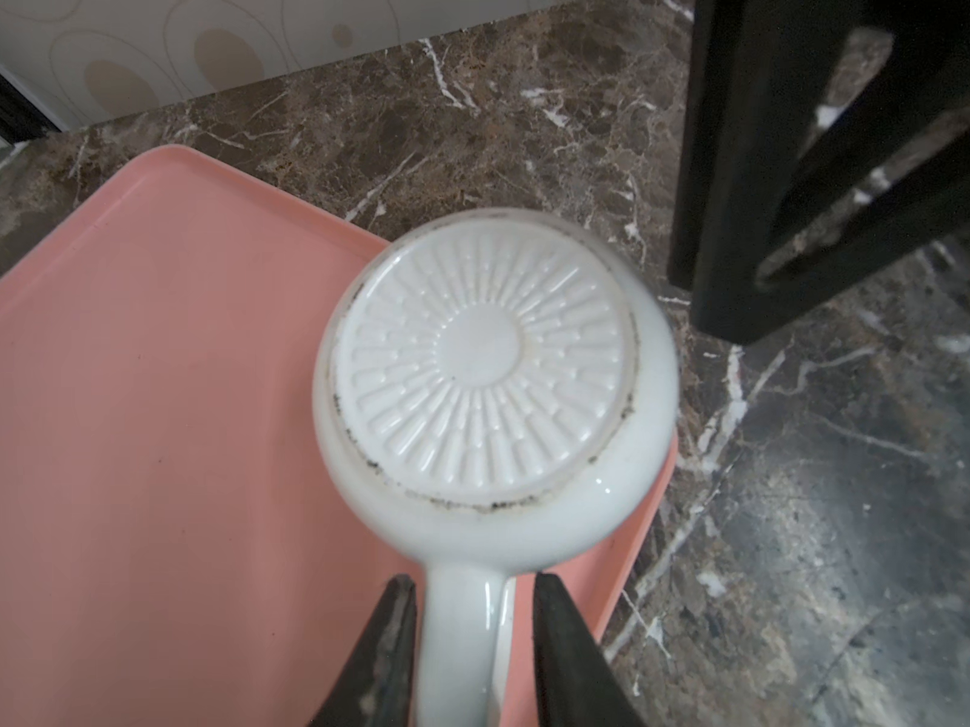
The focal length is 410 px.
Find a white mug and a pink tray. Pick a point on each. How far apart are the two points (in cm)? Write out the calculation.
White mug: at (497, 372), depth ≈ 9.5 cm
Pink tray: at (141, 569), depth ≈ 17.8 cm
Gap across the image ≈ 17.2 cm
Depth gap = 17.8 - 9.5 = 8.3 cm
Straight-line distance = √(gap across the image² + depth gap²) = √(17.2² + 8.3²) = 19.1 cm
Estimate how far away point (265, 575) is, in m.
0.17
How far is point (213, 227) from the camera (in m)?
0.26
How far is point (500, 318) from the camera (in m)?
0.10
